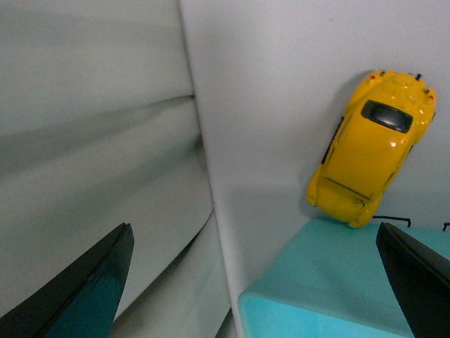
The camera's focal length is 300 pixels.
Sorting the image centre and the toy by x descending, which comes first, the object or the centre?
the object
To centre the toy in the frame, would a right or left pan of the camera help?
right
